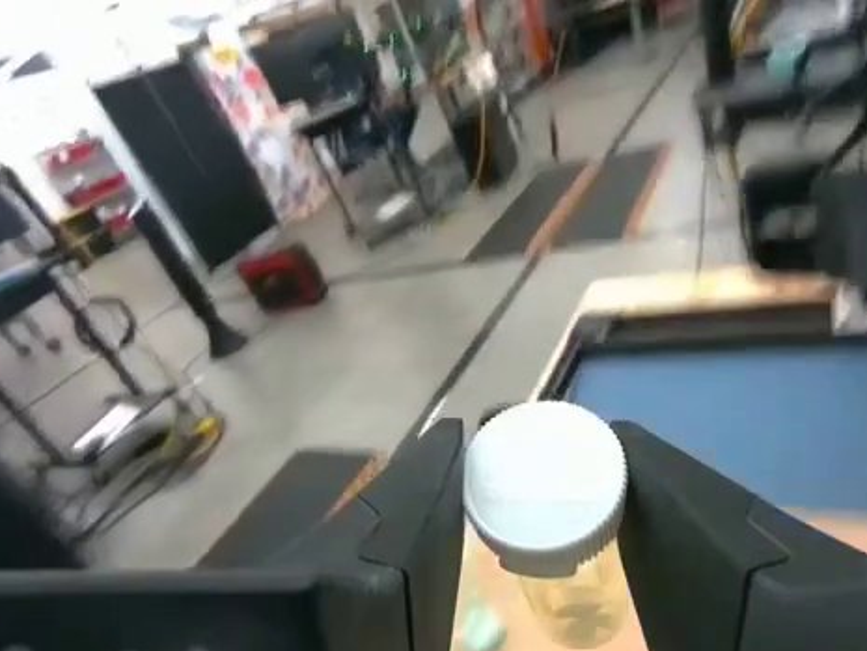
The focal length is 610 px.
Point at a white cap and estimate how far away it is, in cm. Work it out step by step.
Position in the image: (545, 459)
Edge pixels: (546, 401), (546, 577)
Size in pixels = 577 − 401 = 176 px
Actual size ≈ 2.6 cm
Distance from the camera = focal length × actual size / size in pixels = 610 × 2.6 / 176 = 9.0 cm
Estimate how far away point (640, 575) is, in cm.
8.6
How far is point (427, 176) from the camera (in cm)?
425.5
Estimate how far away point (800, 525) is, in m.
0.067
